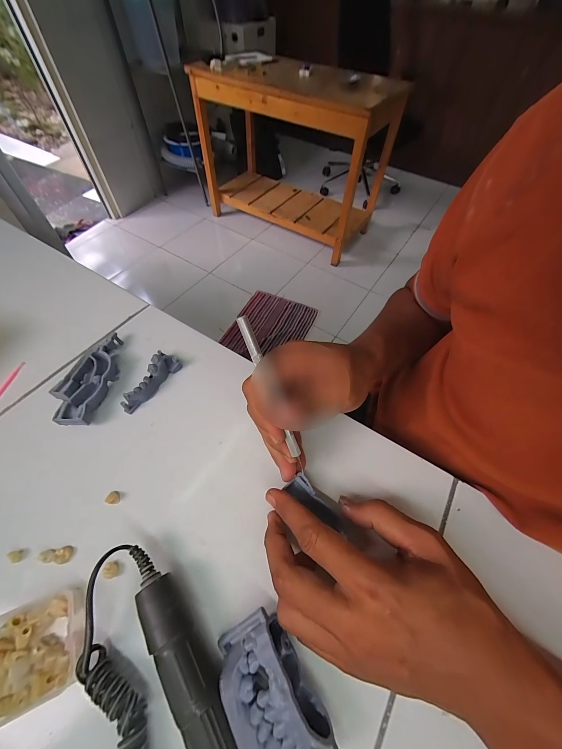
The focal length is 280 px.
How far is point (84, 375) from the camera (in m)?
0.28
